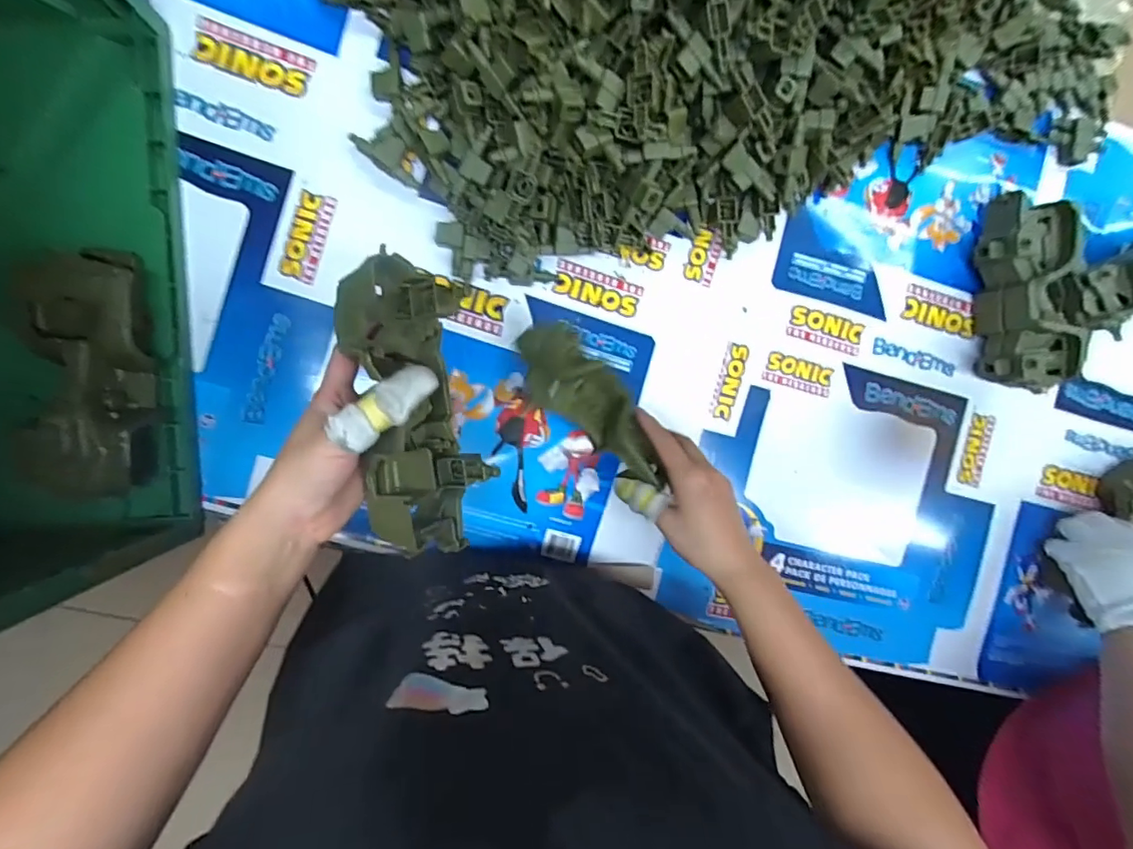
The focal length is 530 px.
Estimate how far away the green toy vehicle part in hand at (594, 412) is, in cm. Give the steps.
Opposite edges: (520, 335), (667, 483)
Physical size ≈ 17.3 cm
Apparent size = √((667 - 520)² + (483 - 335)²) = 209 px
Distance = focal length · physical size / apparent size = 530 · 17.3 / 209 = 43.9 cm
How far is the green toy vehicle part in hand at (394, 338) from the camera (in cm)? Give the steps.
Opposite edges: (388, 252), (442, 550)
Physical size ≈ 19.1 cm
Apparent size = √((442 - 388)² + (550 - 252)²) = 303 px
Distance = focal length · physical size / apparent size = 530 · 19.1 / 303 = 33.4 cm
